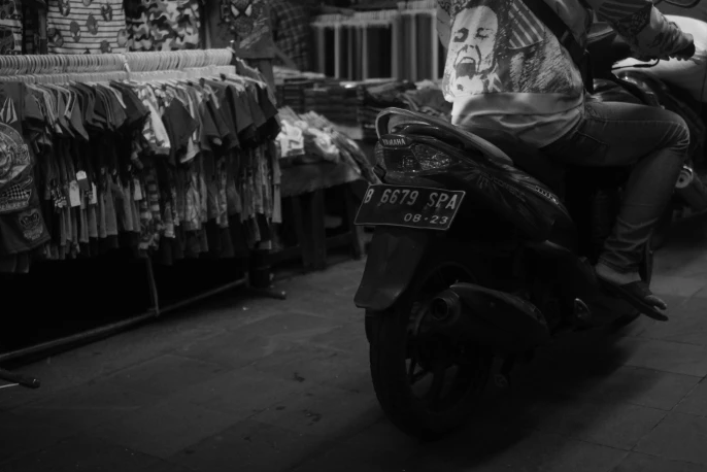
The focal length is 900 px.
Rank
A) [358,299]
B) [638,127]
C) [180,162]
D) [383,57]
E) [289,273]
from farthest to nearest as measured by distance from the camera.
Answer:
[383,57]
[289,273]
[180,162]
[638,127]
[358,299]

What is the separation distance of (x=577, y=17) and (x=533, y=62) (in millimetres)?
291

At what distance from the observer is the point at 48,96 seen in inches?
168

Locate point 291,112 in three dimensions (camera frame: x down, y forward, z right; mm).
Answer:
(-919, 6701, -465)

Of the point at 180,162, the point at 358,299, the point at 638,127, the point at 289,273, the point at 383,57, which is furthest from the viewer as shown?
the point at 383,57

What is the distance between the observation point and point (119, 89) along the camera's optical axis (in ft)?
15.0

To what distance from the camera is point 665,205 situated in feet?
12.8

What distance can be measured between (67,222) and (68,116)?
20.3 inches

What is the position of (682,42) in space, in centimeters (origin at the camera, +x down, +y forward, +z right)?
(-86, 398, 146)

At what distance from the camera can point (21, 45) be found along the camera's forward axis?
4.84 metres

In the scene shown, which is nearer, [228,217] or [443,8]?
[443,8]

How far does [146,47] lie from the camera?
5482mm

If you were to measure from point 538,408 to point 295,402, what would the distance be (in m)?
1.03

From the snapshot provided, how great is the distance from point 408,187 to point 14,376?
7.41 feet

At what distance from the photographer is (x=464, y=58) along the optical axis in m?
3.56

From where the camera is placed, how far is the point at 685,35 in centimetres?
401

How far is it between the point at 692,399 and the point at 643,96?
1.45 m

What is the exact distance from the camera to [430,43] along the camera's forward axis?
8585 millimetres

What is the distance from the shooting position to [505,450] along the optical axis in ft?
10.8

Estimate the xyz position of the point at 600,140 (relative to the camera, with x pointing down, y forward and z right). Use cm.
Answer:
(-39, 368, 101)

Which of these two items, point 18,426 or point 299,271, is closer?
point 18,426

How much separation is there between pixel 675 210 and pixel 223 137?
406cm

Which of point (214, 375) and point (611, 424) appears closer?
point (611, 424)
